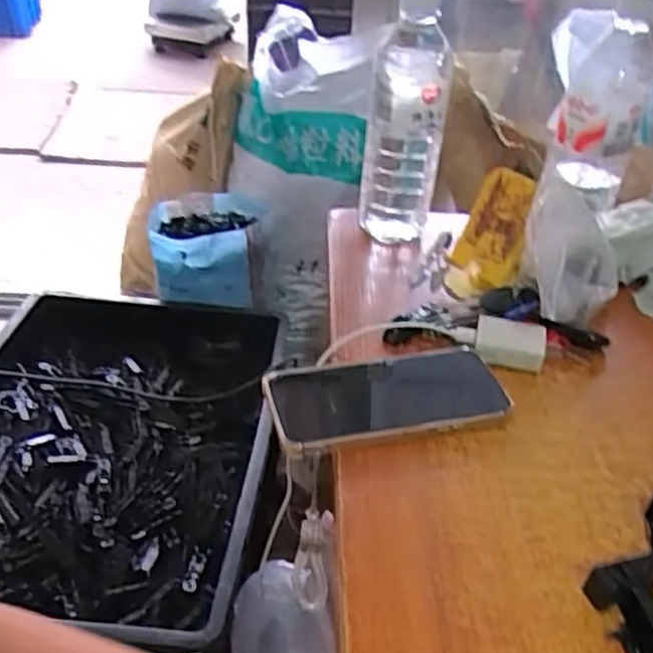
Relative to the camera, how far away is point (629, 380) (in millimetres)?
533

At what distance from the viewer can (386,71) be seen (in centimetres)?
62.0

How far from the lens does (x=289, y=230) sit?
1.273 metres

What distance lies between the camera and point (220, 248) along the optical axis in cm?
110.1

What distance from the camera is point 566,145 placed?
25.90 inches

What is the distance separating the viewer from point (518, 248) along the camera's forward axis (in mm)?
596

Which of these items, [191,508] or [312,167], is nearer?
[191,508]

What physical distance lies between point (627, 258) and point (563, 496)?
0.304 metres

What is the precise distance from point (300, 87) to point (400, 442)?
974 millimetres

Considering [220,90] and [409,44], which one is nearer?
[409,44]

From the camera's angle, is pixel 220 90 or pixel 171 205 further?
pixel 220 90

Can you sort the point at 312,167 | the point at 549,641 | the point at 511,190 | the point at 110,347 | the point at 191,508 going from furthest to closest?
the point at 312,167, the point at 110,347, the point at 191,508, the point at 511,190, the point at 549,641

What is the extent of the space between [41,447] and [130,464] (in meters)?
0.116

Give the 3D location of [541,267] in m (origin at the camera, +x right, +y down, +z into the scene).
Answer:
(0.169, -0.043, 0.546)

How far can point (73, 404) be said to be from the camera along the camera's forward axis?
96.5cm

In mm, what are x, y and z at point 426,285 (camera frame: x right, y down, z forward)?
(92, -34, 641)

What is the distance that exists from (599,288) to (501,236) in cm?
9.4

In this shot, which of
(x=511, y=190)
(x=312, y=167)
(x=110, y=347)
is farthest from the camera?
(x=312, y=167)

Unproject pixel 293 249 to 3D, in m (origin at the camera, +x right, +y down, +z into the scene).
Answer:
(-0.058, -0.132, 1.282)

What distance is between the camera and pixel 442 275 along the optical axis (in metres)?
0.645

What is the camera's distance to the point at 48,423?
946 millimetres

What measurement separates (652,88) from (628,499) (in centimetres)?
162.5

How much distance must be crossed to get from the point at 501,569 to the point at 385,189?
1.317ft
